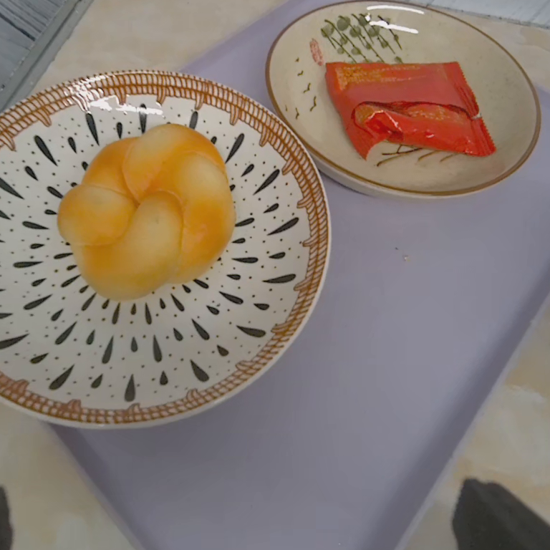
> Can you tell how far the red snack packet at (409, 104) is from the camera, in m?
0.319 m
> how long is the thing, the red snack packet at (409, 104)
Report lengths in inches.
3.8 in
